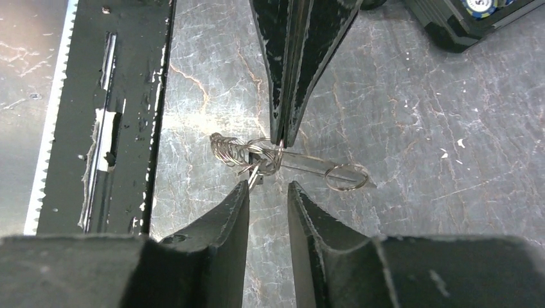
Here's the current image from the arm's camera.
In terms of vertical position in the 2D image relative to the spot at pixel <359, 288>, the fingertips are further up.
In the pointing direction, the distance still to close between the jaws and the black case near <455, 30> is 20.6 centimeters.
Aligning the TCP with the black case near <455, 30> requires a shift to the right.
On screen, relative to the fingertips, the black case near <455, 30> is higher.
